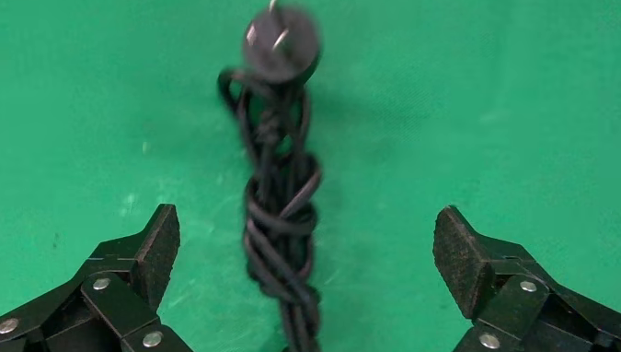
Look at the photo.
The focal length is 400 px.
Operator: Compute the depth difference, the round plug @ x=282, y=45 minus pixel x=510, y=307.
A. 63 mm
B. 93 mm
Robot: A
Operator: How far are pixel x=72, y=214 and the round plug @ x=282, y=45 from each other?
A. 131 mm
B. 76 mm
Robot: A
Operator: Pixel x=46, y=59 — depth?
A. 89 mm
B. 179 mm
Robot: B
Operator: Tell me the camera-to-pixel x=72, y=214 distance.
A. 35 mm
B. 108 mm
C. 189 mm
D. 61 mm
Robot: C
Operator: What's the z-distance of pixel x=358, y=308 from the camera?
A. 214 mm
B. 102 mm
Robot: A
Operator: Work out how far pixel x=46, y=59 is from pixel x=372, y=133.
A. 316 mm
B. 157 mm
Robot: B
